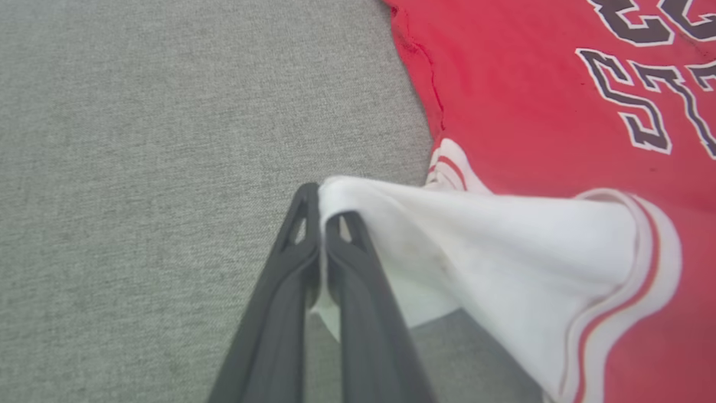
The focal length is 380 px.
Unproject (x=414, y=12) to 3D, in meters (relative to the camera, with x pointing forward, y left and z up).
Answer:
(0.214, -0.034, 0.112)

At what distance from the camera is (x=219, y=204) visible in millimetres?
158

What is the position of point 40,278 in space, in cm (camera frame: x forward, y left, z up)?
(14.0, 12.4, -3.1)

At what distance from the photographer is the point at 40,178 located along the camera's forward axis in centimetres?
15.8

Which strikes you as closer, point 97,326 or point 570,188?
point 97,326

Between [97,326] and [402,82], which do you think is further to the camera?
[402,82]

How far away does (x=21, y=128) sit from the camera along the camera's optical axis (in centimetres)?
17.1

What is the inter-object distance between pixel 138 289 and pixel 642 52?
28.9 centimetres

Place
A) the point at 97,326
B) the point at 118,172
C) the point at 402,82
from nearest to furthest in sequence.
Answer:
1. the point at 97,326
2. the point at 118,172
3. the point at 402,82

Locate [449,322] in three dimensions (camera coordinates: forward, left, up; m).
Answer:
(0.147, -0.034, -0.045)

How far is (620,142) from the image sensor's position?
18.4cm

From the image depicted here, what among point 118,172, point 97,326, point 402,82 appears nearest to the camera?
point 97,326

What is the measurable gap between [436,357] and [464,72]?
0.456ft

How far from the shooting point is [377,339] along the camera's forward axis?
64 millimetres

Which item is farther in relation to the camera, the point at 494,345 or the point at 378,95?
the point at 378,95

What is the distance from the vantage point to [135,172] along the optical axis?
16.3 cm

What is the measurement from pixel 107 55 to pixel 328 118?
13.5 cm

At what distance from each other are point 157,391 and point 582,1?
0.313 m

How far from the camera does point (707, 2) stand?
0.247 m

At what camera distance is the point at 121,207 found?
0.155m

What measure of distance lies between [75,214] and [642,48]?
0.313 metres

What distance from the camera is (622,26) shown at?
0.226 meters

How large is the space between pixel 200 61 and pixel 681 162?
25.2cm
